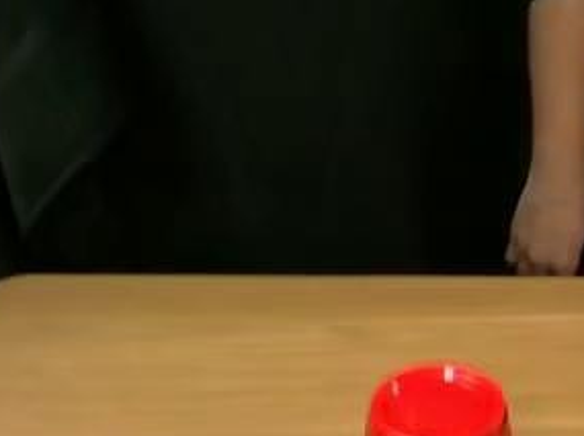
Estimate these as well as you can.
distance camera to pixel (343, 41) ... 73cm
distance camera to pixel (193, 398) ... 56cm
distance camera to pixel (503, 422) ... 34cm
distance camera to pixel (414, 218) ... 79cm
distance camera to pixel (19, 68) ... 76cm
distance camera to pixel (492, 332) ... 59cm
